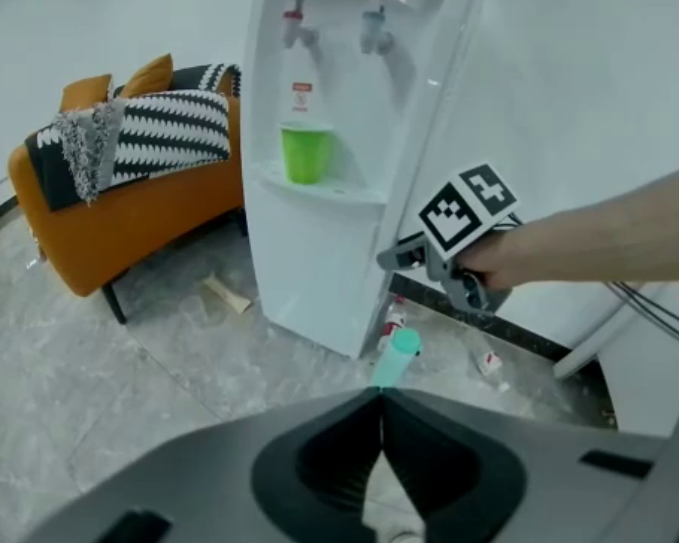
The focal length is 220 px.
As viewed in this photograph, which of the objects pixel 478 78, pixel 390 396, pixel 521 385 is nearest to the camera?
pixel 390 396

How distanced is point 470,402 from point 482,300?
1.559 ft

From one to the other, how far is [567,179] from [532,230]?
44.0 cm

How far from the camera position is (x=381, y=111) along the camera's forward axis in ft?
0.850

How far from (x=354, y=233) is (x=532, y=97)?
499 mm

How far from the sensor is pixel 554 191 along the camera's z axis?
1.236 ft

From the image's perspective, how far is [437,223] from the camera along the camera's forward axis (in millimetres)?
207

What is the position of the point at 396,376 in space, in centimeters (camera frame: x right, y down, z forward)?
(12.1, 23.7, 46.2)

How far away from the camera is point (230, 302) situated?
69.7 centimetres

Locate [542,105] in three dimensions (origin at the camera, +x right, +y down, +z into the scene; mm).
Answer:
(419, -375, 300)

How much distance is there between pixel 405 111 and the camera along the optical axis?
0.245 metres

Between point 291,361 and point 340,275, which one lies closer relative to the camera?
point 340,275

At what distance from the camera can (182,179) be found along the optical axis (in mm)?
585

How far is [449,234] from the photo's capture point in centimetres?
20.0

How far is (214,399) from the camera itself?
480 mm

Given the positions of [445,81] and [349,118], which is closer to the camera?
[445,81]

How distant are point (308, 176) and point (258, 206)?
0.156m

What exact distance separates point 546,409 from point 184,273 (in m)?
1.338

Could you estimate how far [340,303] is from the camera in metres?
0.469

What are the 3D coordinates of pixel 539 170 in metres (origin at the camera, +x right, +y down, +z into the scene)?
(0.456, -0.246, 0.375)

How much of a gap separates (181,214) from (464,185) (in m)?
0.772

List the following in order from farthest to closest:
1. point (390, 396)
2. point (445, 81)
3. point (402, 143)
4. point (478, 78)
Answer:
point (478, 78) > point (402, 143) > point (445, 81) > point (390, 396)

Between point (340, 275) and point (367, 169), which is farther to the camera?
point (340, 275)
